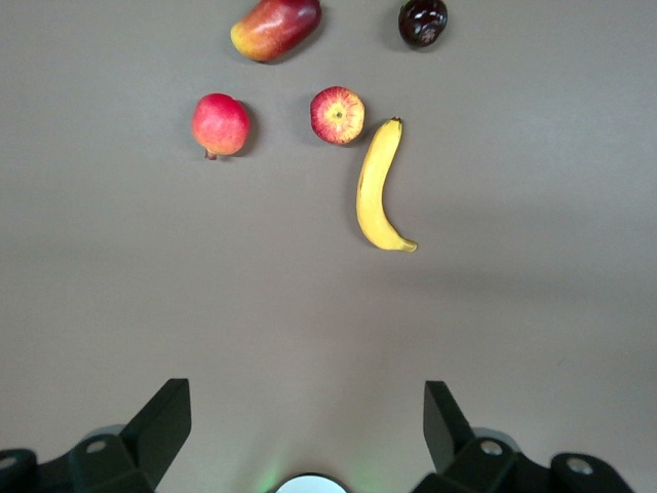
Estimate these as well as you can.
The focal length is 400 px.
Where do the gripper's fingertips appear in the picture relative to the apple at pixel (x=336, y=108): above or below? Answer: below
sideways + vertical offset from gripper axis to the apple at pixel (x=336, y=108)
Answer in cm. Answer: 1.5 centimetres right / 21.2 centimetres up
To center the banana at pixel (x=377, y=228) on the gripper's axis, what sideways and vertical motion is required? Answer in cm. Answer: 7.4 centimetres right / 5.8 centimetres up
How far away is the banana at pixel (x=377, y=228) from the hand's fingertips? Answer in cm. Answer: 42.1 centimetres
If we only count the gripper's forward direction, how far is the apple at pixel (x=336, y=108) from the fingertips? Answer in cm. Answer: 35.7 centimetres
